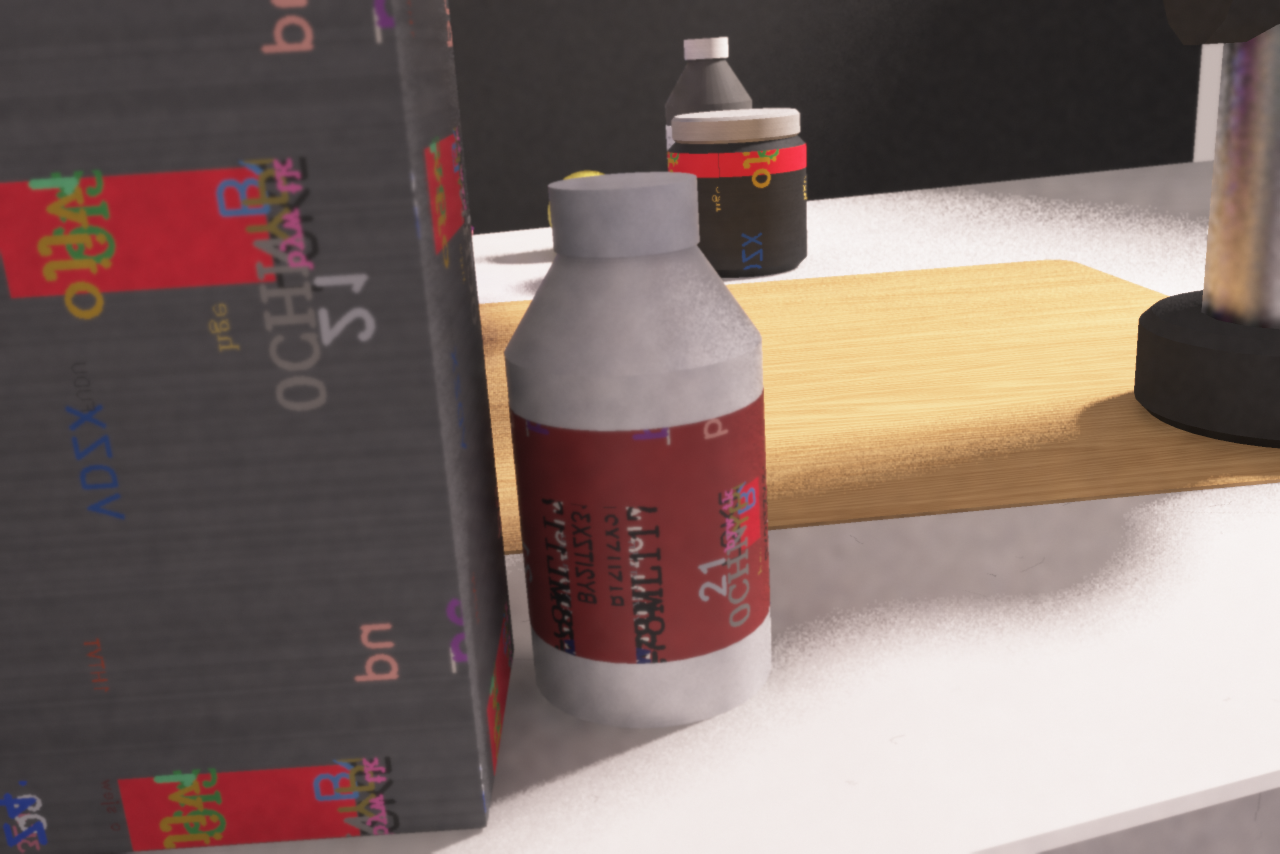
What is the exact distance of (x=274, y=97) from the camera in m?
0.18

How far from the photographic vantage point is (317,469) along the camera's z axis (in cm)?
19.7

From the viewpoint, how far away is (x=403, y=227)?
0.610ft

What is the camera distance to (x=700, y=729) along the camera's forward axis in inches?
9.73

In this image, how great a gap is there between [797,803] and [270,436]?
11.5 centimetres

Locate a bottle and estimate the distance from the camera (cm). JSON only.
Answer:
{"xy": [640, 463], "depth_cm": 23.1}

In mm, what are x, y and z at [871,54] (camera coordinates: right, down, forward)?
(222, -357, 1149)

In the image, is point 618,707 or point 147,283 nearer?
point 147,283

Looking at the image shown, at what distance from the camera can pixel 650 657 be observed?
244mm

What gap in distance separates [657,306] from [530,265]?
591 millimetres

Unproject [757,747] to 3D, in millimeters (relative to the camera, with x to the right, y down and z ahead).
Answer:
(24, 64, 240)

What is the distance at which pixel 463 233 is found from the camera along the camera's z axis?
240 mm

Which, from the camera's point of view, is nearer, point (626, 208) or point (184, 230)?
point (184, 230)

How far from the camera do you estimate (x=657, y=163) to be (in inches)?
43.92

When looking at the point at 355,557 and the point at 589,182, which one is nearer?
the point at 355,557

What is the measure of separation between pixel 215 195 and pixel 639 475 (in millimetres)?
93

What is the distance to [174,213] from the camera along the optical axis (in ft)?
0.60

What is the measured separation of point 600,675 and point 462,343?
0.07 meters
